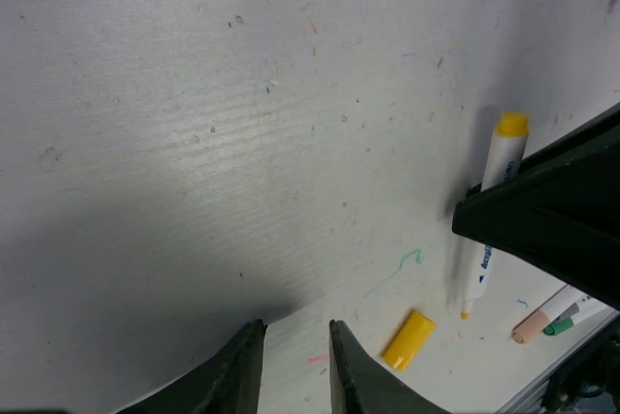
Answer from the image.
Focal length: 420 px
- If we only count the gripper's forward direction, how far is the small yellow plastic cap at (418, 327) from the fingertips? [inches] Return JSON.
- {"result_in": 1.3}
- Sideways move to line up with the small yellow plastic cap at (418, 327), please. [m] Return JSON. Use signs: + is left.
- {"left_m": -0.056}
